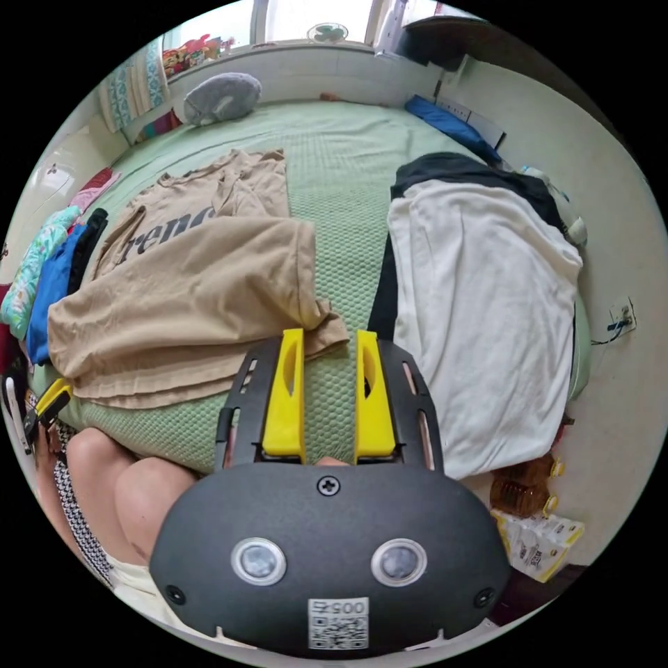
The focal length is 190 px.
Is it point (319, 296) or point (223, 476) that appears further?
point (319, 296)

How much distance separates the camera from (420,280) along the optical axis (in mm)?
157

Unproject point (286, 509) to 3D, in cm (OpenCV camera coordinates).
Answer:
(-1.3, 4.5, 3.8)

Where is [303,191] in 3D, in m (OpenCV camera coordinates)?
(-0.051, -0.225, 0.246)

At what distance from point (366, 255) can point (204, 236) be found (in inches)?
7.42

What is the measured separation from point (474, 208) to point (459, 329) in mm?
137

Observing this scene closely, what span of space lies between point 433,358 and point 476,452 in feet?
0.328

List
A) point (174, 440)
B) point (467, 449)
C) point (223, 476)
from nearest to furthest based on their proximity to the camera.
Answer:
point (223, 476) → point (467, 449) → point (174, 440)

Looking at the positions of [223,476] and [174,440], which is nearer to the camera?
[223,476]

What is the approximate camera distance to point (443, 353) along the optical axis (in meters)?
0.133

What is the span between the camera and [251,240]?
0.548 ft

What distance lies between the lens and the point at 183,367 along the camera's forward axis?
0.558 feet

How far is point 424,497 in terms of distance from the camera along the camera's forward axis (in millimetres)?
40

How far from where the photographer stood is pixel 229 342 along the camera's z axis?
17.0 centimetres

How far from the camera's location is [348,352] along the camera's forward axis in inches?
7.31

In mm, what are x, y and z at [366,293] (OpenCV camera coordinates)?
(33, -48, 206)

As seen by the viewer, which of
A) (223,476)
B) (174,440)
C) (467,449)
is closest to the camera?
(223,476)

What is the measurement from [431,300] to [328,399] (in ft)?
0.409

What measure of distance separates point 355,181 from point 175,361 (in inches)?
14.32

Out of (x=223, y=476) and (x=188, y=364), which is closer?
(x=223, y=476)

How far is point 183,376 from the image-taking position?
168 mm

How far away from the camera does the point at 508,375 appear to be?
0.417ft

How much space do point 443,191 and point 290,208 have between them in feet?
0.651
